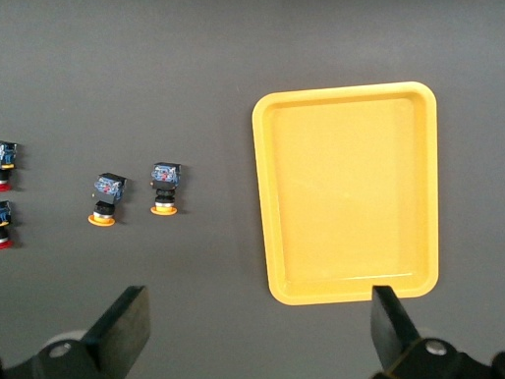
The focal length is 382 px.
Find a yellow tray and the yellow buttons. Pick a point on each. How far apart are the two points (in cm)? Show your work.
Yellow tray: pixel (349, 187), depth ≈ 59.1 cm
Yellow buttons: pixel (106, 199), depth ≈ 58.8 cm
Gap across the image ≈ 37.7 cm
Depth gap = 59.1 − 58.8 = 0.3 cm
Straight-line distance = √(gap across the image² + depth gap²) = √(37.7² + 0.3²) = 37.7 cm
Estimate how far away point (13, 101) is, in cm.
59.3
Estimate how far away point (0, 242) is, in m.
0.61
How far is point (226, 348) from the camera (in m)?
0.66
